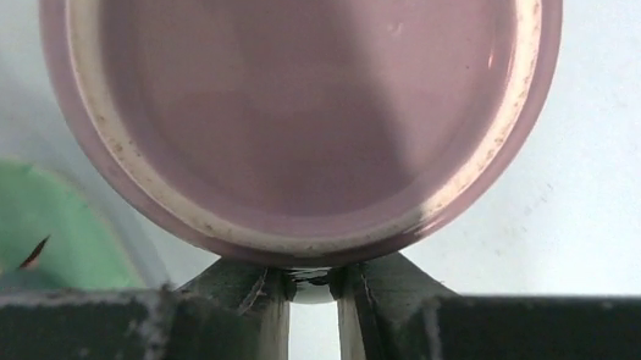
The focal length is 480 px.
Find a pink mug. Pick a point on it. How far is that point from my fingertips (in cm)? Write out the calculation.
Where the fingertips would meet: at (313, 207), depth ≈ 14.9 cm
Pink mug: at (301, 41), depth ≈ 8.7 cm
Forward = object depth - fingertip depth = 8.7 - 14.9 = -6.2 cm
Right of the fingertips ≈ -0.2 cm
Down from the fingertips ≈ -3.7 cm
Total distance = √(forward² + right² + down²) = √((-6.2)² + (-0.2)² + (-3.7)²) = 7.2 cm
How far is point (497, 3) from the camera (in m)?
0.09
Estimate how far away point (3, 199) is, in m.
0.19
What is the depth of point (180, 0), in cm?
8.4
